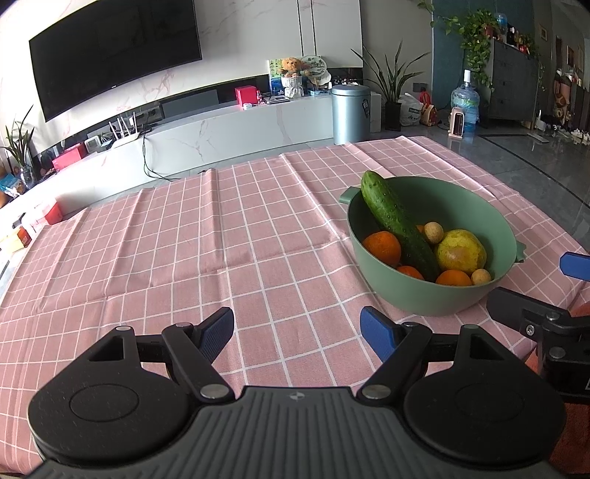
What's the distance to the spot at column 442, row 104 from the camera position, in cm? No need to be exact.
211 centimeters
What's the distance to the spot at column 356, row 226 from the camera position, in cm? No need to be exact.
29 centimeters
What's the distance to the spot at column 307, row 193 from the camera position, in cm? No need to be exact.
47 centimeters
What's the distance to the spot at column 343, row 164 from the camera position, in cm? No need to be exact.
55 centimeters
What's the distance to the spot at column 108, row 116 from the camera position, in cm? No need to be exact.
142 centimeters
